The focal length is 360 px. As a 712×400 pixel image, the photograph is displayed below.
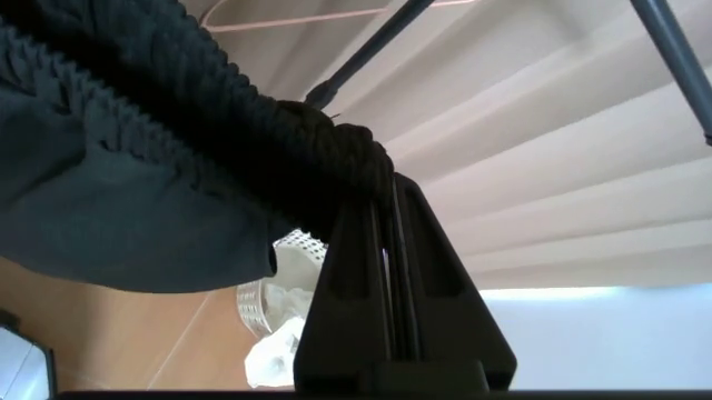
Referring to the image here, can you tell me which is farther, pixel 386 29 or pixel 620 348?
pixel 620 348

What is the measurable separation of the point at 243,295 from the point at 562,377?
3.262 ft

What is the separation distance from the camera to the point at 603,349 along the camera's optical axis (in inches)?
38.29

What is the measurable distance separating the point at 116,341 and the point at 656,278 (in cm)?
147.2

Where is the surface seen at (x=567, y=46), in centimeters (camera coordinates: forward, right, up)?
(60.8, 36.4, 26.4)

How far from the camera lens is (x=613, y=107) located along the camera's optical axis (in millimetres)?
647

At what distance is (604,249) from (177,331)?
1248mm

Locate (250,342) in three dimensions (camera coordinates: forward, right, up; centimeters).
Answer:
(122.2, -35.4, -48.6)

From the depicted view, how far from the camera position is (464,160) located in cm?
93.8

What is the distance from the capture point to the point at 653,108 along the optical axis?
616mm

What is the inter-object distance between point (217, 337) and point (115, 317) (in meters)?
0.30

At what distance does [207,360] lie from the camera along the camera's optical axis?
1134 millimetres

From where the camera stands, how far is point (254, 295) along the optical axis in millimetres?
1081

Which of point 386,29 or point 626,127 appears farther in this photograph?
point 626,127

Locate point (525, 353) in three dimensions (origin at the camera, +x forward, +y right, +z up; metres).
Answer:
(1.150, 0.550, -0.495)

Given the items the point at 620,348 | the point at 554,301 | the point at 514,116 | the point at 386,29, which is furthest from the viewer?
the point at 554,301

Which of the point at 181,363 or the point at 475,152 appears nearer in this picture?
the point at 475,152

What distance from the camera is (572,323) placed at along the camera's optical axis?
1.08 metres

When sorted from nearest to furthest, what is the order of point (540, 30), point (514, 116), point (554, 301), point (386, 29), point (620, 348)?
point (386, 29) < point (540, 30) < point (514, 116) < point (620, 348) < point (554, 301)

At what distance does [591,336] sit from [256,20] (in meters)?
1.23

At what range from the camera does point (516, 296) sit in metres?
1.30

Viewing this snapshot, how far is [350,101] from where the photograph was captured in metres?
0.97

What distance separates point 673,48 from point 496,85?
0.41 m
